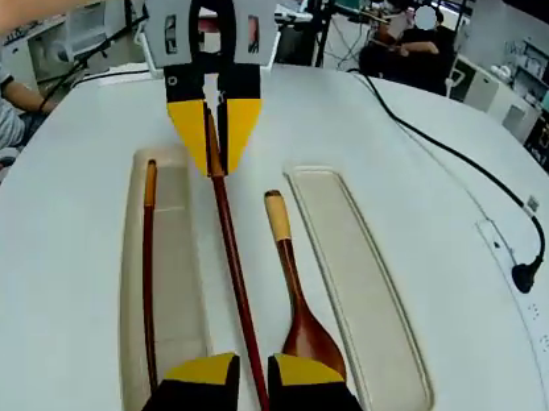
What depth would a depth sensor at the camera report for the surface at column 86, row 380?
Approx. 11.5 cm.
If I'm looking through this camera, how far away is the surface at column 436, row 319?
Approx. 18.0 cm.
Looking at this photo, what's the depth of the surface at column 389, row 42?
Approx. 184.7 cm.
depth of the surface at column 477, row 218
Approx. 28.0 cm.
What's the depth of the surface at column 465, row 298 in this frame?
Approx. 19.7 cm.
